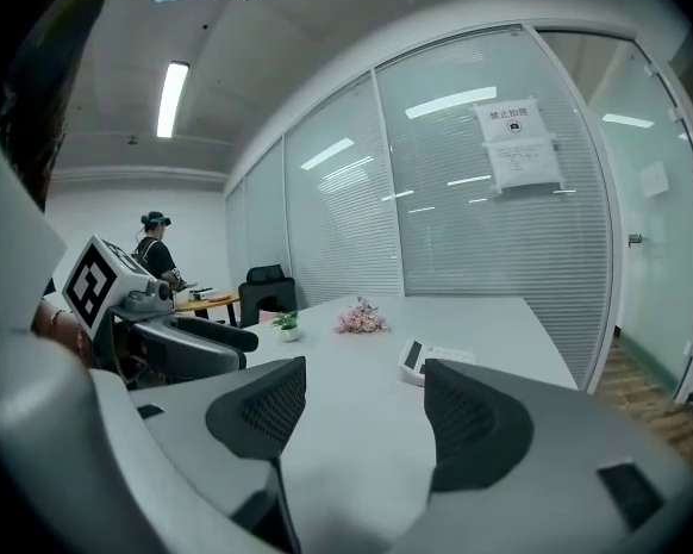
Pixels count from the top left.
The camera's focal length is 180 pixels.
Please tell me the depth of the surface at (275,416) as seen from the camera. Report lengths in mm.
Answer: 66
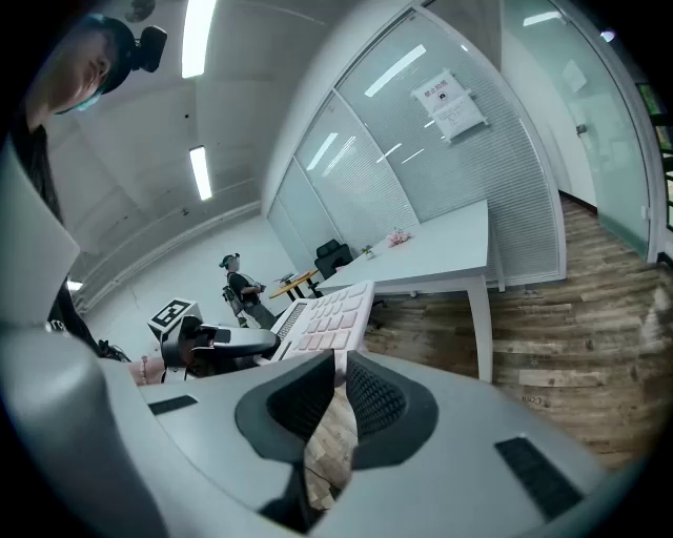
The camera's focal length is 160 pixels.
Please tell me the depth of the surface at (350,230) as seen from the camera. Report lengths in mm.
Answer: 2119
